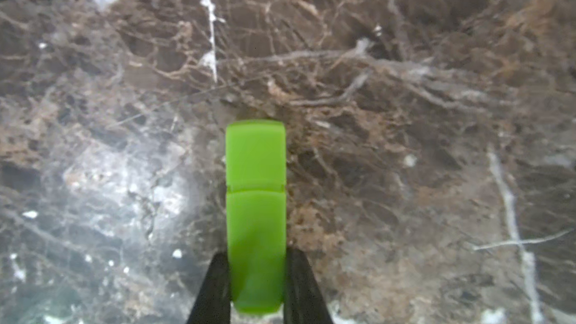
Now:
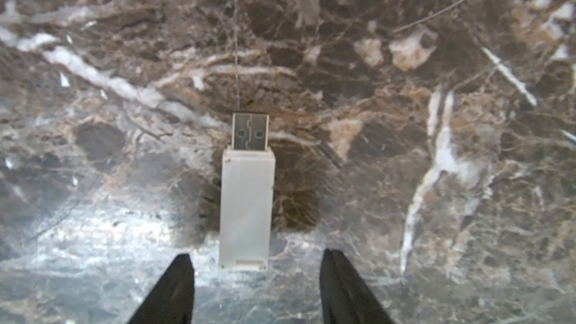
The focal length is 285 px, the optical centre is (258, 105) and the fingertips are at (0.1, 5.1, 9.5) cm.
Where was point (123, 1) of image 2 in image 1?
out of view
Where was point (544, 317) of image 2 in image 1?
out of view
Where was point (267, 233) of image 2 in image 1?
out of view
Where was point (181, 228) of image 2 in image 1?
[575, 88]
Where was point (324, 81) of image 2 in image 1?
out of view
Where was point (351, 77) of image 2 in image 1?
out of view
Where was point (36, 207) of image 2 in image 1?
[446, 9]
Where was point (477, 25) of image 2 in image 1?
out of view
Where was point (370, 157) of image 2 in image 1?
out of view
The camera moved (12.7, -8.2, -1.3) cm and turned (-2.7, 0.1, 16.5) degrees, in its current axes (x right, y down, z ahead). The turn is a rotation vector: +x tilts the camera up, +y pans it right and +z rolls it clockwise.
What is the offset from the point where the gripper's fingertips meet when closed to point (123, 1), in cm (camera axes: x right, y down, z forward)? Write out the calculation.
Match in image 1: out of view, so can't triangulate
Depth ~ 9.0 cm
Right of the camera ~ -4.3 cm
Down from the camera ~ -3.1 cm
From the fingertips = (right, down, depth) - fingertips = (-4.3, -3.1, 9.0) - (0.1, 5.1, 9.5) = (-4.4, -8.2, -0.5) cm
Between the fingers? no
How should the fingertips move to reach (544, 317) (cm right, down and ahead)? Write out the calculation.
Match in image 1: out of view, so can't triangulate
Depth ~ 12.5 cm
Right of the camera ~ 12.6 cm
Down from the camera ~ 8.7 cm
From the fingertips = (right, down, depth) - fingertips = (12.6, 8.7, 12.5) - (0.1, 5.1, 9.5) = (12.5, 3.6, 3.0) cm
Between the fingers? no
